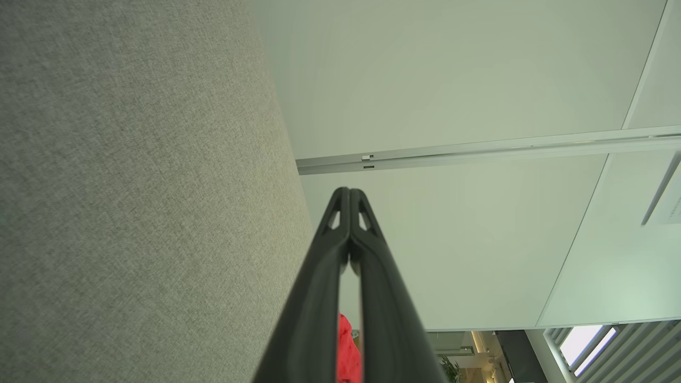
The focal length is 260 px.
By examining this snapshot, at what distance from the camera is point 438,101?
67.7cm

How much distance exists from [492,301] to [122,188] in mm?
1243

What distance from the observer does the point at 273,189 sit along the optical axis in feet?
1.09

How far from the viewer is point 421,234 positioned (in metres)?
0.89

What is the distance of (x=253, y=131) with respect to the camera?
29.1 centimetres

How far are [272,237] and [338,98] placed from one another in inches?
19.05

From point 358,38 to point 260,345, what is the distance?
63.5cm

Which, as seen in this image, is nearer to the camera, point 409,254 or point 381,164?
point 381,164

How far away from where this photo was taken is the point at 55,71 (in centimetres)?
11.4

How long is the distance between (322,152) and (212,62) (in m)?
0.57

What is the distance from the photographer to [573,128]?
0.68 m

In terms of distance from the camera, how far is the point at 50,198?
113 mm

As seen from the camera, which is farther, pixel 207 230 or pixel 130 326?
pixel 207 230

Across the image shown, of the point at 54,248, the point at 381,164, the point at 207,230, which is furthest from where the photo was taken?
the point at 381,164

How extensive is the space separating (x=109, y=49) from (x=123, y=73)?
0.044 feet

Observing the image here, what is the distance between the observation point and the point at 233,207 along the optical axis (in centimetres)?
24.6

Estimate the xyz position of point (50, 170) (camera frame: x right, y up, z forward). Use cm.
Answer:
(-13.3, 0.5, 11.3)

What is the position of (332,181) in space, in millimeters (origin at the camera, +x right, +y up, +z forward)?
(-25, 5, 842)

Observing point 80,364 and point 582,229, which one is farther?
point 582,229

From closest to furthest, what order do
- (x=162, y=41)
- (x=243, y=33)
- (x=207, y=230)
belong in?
1. (x=162, y=41)
2. (x=207, y=230)
3. (x=243, y=33)

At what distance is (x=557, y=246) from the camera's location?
0.87 m

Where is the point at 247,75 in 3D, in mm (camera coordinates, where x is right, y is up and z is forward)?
(-101, 117, 284)

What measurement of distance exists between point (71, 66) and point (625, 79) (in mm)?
994
